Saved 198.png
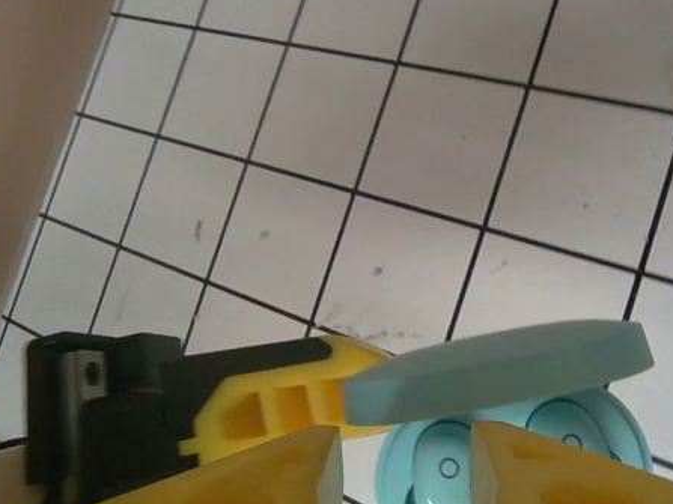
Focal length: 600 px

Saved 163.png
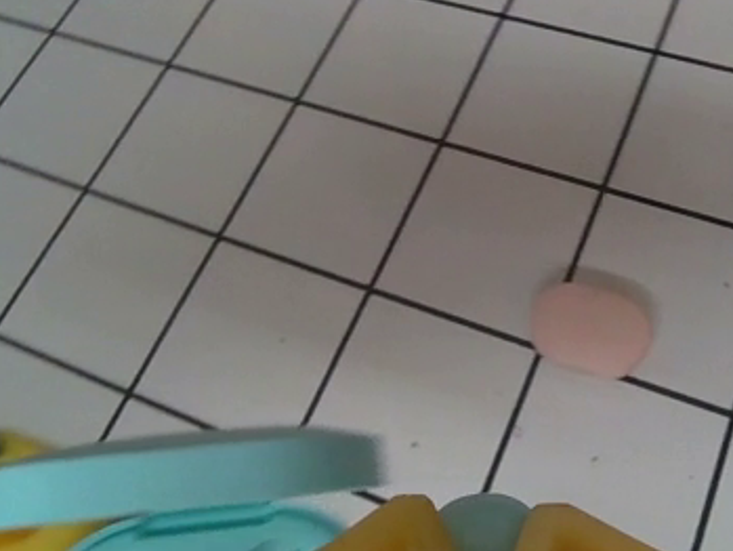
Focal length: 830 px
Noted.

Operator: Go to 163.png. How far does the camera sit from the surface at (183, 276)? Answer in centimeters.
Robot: roughly 49.1 centimeters
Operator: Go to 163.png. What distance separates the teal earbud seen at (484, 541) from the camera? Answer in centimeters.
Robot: roughly 8.2 centimeters
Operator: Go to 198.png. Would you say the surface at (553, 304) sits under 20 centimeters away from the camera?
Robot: no
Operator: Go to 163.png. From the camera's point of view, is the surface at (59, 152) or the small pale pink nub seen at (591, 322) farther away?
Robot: the surface at (59, 152)
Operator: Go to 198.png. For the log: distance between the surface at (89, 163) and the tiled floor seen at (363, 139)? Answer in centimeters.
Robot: roughly 27.3 centimeters
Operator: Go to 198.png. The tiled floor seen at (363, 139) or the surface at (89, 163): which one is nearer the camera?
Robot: the tiled floor seen at (363, 139)
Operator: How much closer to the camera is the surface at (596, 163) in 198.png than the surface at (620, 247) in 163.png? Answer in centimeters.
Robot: 7.6 centimeters
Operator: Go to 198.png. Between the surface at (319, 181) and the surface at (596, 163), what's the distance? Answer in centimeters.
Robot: roughly 19.7 centimeters
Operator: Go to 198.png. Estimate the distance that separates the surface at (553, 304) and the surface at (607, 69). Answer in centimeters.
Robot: roughly 15.5 centimeters
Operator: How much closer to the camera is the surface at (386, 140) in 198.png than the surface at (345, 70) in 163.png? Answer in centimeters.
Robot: 10.1 centimeters
